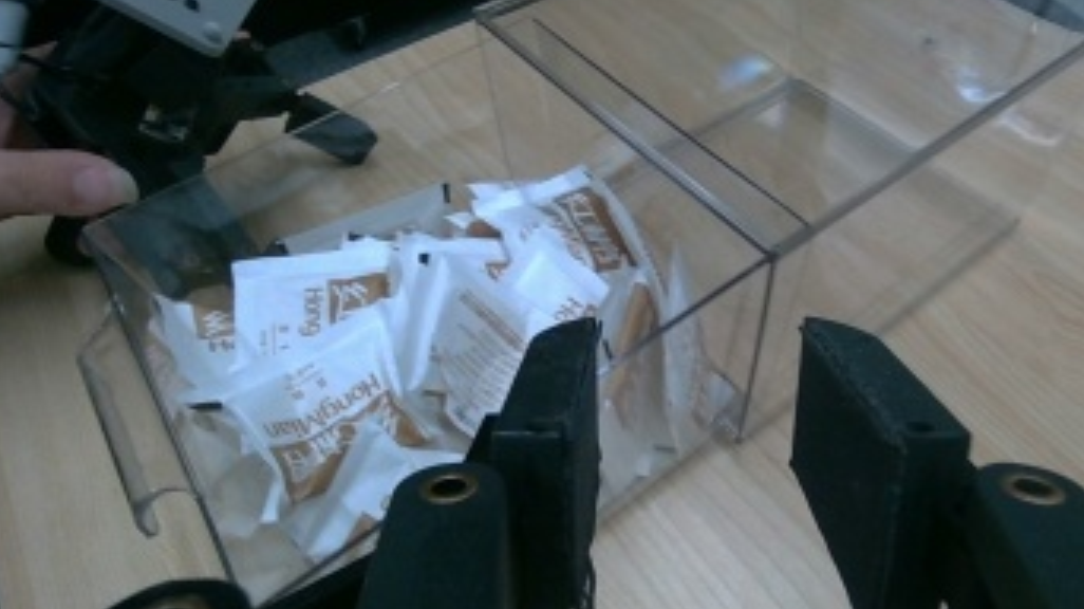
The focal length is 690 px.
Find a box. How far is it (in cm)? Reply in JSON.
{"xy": [784, 99], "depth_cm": 39.3}
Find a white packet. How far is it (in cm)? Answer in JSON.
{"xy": [305, 290], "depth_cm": 23.2}
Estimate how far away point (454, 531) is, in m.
0.063
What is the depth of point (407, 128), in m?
0.261
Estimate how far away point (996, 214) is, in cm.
29.4
